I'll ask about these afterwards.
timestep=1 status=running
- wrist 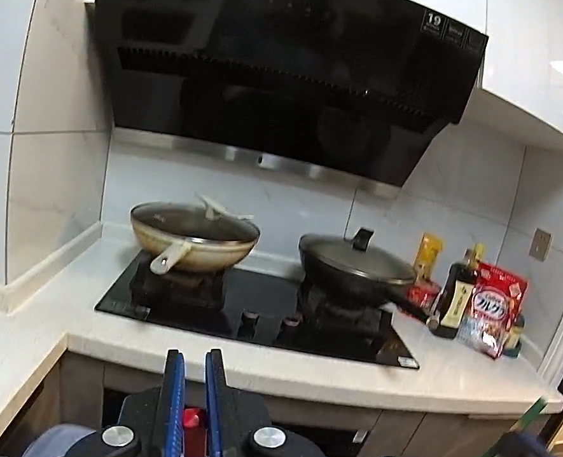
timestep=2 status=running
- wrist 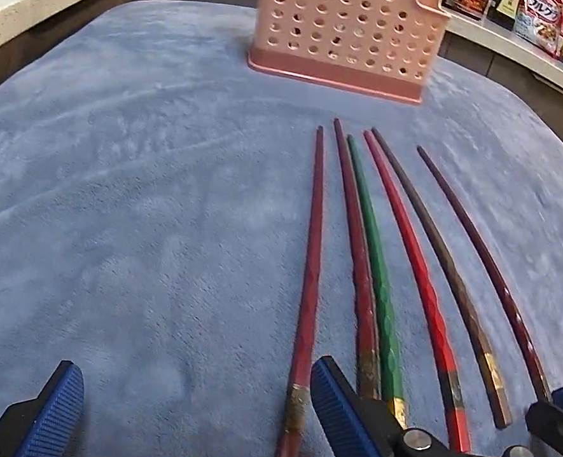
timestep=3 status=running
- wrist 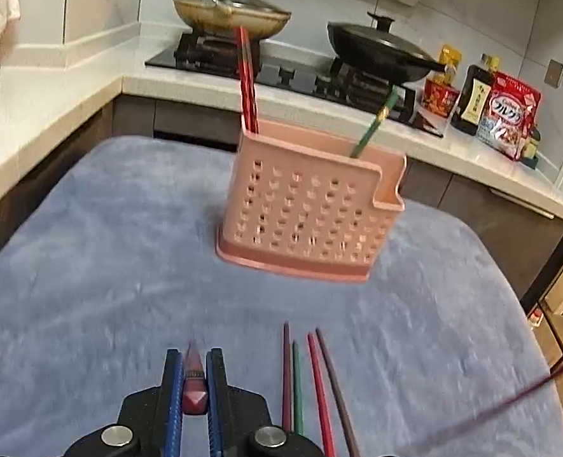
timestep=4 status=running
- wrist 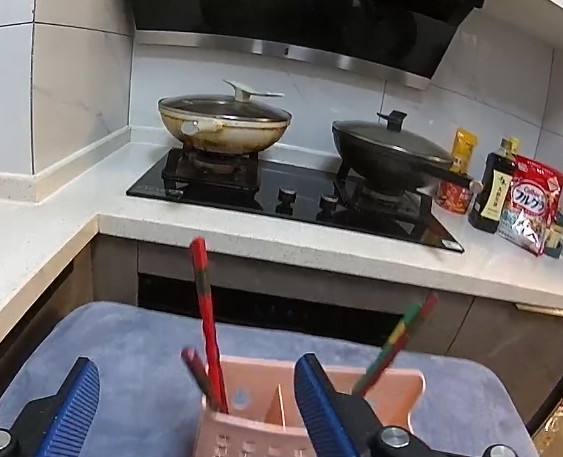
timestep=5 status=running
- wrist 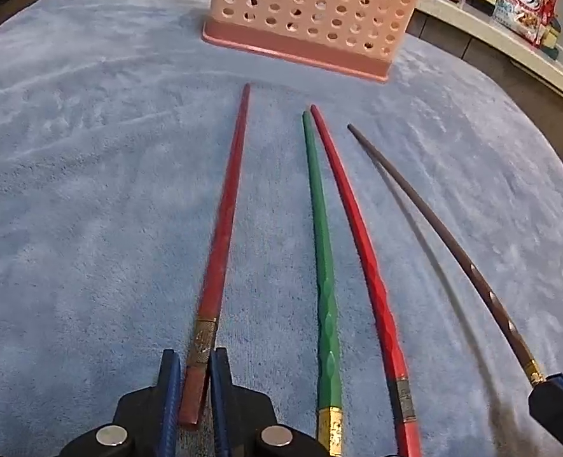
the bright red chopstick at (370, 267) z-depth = 19 centimetres
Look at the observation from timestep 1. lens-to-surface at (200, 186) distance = 119 centimetres
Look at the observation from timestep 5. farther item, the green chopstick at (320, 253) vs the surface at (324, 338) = the green chopstick at (320, 253)
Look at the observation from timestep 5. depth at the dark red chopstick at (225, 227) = 18 centimetres
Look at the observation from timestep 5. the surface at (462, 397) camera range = 16 centimetres
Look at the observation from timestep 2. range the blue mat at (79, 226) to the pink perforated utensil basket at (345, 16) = 29 centimetres
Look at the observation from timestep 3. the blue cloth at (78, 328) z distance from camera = 29 centimetres
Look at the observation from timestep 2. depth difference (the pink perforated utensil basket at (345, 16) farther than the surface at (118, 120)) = 7 centimetres
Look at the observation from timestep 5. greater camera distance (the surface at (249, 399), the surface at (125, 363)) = the surface at (125, 363)
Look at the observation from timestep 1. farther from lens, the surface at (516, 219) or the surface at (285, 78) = the surface at (516, 219)
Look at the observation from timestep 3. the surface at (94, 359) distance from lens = 27 centimetres
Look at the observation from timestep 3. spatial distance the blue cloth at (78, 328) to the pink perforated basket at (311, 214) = 24 centimetres
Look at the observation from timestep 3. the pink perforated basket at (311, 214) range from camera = 39 centimetres
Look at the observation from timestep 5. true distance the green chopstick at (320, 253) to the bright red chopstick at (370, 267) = 3 centimetres
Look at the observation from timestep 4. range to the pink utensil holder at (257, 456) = 25 centimetres
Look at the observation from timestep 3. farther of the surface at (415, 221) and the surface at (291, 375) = the surface at (415, 221)
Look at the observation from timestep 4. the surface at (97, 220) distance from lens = 66 centimetres
